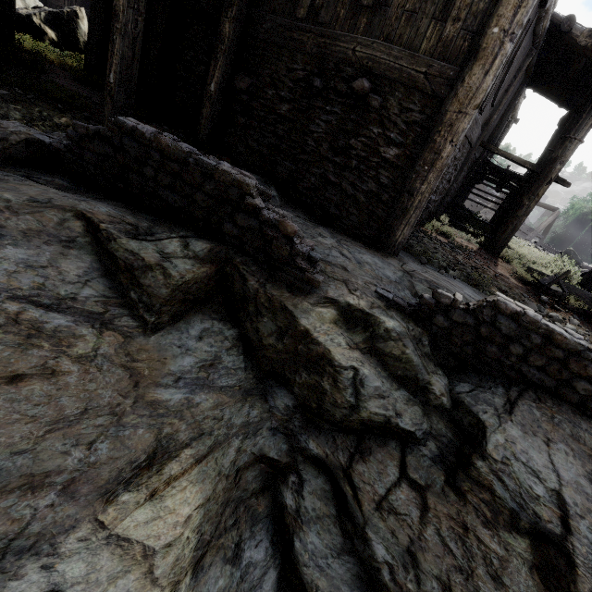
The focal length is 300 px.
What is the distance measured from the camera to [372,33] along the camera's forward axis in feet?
16.3

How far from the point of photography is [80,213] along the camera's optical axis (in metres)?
2.82

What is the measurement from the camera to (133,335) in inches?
108

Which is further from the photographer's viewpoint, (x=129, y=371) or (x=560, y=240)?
(x=560, y=240)

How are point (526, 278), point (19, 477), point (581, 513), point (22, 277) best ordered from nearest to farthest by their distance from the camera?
point (19, 477) → point (22, 277) → point (581, 513) → point (526, 278)

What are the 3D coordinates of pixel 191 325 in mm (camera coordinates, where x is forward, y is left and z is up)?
(3203, 1126, -315)

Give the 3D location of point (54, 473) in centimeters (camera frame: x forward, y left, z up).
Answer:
(196, 161, -118)

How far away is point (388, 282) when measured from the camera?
4.53 m

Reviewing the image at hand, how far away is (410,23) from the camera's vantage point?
15.3 feet

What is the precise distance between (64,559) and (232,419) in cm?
148

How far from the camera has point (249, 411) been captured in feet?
10.6

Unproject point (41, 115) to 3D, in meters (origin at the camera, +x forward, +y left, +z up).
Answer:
(4.78, 4.11, 2.92)

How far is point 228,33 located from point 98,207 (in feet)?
17.3

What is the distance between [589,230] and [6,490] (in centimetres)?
4932

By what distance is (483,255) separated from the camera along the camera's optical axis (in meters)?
8.34

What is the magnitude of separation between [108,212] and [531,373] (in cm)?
502

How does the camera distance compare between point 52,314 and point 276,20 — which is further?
point 276,20

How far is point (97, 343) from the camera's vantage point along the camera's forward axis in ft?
8.24

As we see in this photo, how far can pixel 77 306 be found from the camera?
2.55 meters

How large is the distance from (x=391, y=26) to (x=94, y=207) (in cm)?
530

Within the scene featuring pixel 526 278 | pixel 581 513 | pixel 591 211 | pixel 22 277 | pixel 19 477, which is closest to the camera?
pixel 19 477

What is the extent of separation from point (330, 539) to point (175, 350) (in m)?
2.56
